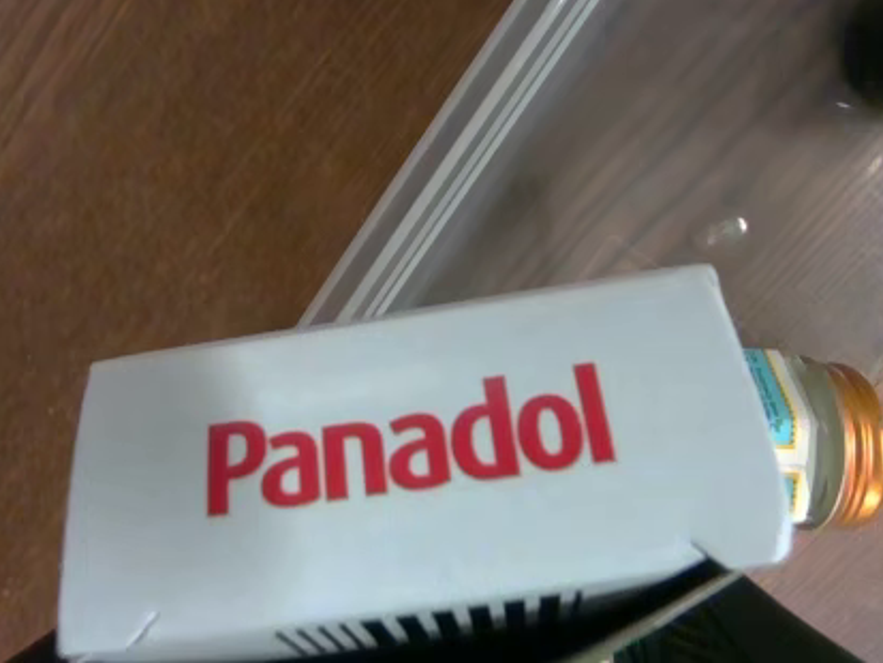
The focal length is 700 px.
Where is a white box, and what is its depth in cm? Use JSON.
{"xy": [242, 565], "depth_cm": 6.1}
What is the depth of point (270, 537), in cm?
6.2
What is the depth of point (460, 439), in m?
0.06
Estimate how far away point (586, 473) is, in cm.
6.2
